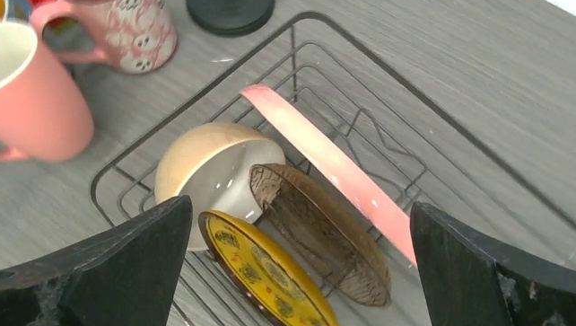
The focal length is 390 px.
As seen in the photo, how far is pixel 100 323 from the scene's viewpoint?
0.086 m

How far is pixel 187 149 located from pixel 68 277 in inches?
8.72

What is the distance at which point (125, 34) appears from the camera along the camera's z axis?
38.3 centimetres

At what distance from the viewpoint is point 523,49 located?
475 millimetres

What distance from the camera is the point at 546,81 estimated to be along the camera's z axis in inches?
18.15

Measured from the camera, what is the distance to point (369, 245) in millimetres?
252

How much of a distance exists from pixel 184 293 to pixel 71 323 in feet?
1.062

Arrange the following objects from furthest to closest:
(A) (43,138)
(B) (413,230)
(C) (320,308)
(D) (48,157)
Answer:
(D) (48,157), (A) (43,138), (C) (320,308), (B) (413,230)

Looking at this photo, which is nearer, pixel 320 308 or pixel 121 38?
pixel 320 308

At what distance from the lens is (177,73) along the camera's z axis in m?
0.455

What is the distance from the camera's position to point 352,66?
46.3 centimetres

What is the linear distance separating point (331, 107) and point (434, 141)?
0.406 ft

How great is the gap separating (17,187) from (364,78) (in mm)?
392

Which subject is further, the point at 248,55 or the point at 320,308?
the point at 248,55

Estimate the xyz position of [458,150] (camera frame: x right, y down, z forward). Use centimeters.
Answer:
(19.4, -1.4, 42.9)

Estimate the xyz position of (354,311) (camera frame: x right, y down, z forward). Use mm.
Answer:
(65, 143, 372)

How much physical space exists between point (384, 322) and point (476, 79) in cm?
30.4

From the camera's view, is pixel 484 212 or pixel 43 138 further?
pixel 484 212

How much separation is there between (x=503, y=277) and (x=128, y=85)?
447mm

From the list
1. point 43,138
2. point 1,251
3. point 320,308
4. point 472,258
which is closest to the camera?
point 472,258

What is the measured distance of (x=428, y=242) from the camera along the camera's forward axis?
0.403ft

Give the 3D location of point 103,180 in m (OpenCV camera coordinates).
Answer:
(-0.191, 0.018, 0.410)

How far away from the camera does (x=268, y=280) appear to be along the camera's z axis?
33.3 cm
